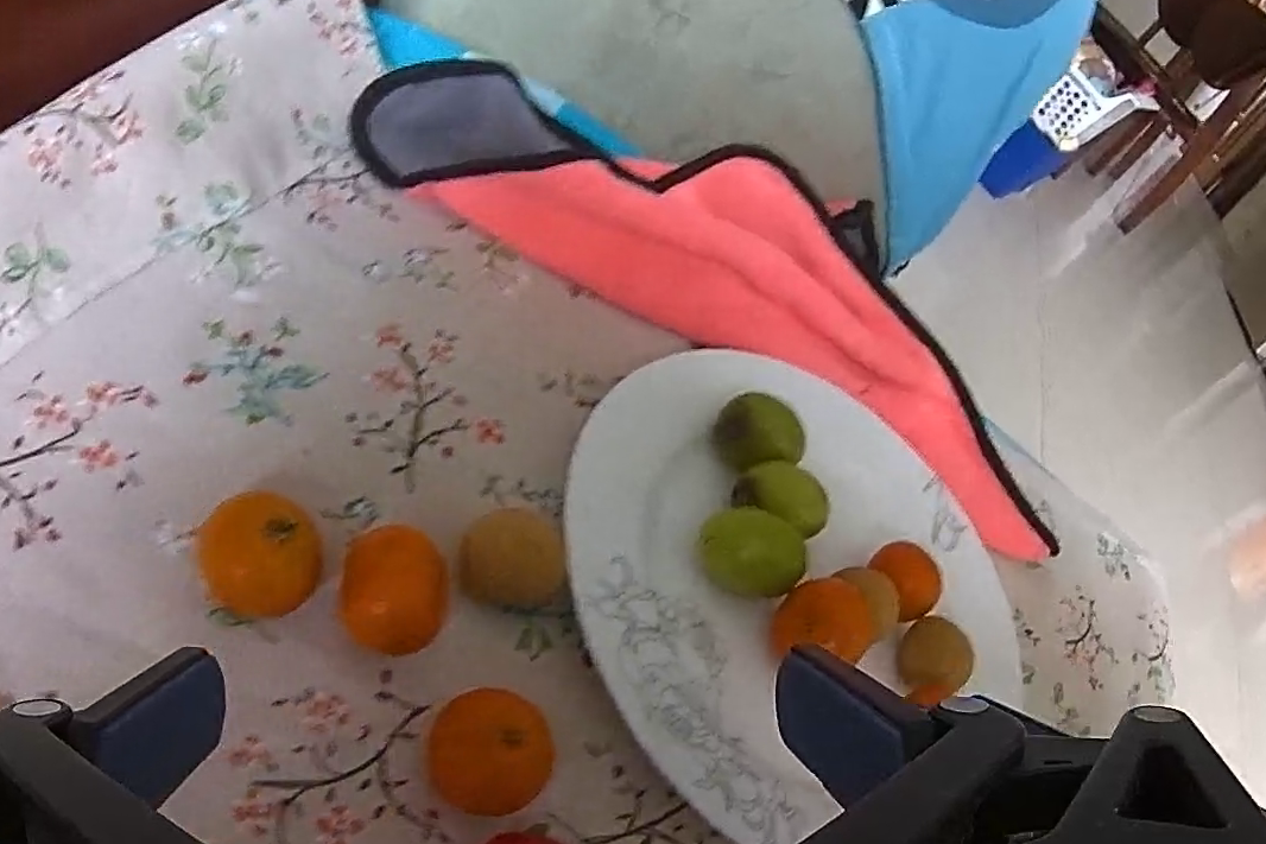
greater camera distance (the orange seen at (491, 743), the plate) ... the plate
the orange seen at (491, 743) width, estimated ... 0.030 m
